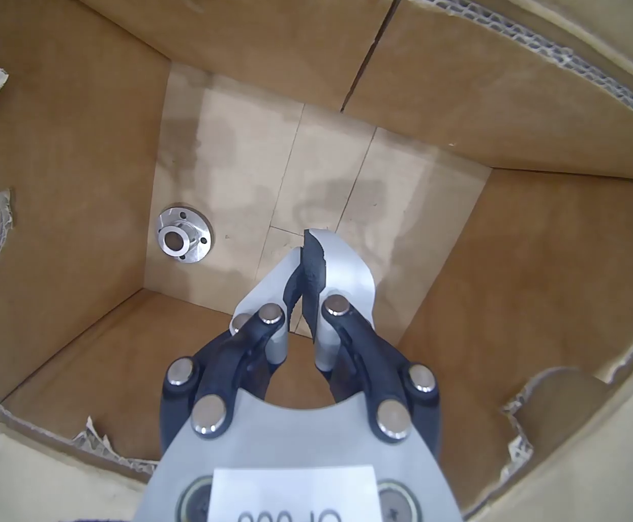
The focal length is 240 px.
(1) Tell me the depth offset from pixel 459,377 to the metal flange at 185,234.
Solution: About 35 millimetres further away.
(2) Quick check: how far is pixel 190,111 from the metal flange at 185,234?
Solution: I get 108 millimetres.
(3) How far away does pixel 539,257 sit from the point where this was shot?
Solution: The depth is 149 millimetres.
(4) What's the z-distance of pixel 90,263 from the camera?
Solution: I'd estimate 172 millimetres.
